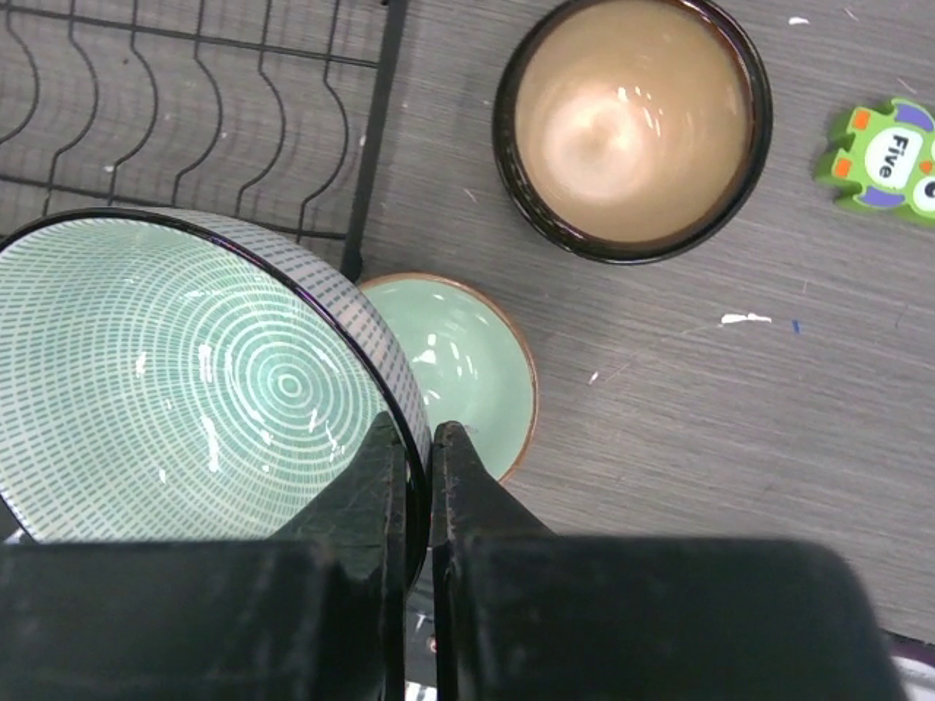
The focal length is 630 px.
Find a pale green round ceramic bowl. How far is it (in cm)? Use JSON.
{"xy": [459, 336], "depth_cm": 32.4}
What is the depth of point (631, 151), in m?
0.323
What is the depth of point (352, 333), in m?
0.109
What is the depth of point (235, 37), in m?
0.350
